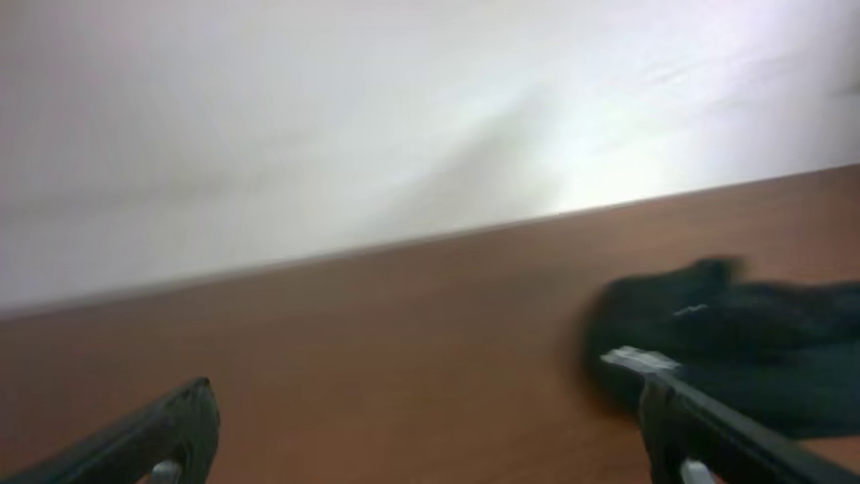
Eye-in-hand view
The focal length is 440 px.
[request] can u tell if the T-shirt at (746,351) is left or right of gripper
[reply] right
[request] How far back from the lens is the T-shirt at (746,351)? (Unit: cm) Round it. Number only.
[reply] 38
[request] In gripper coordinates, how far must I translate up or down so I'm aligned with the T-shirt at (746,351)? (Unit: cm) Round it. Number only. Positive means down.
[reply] 18
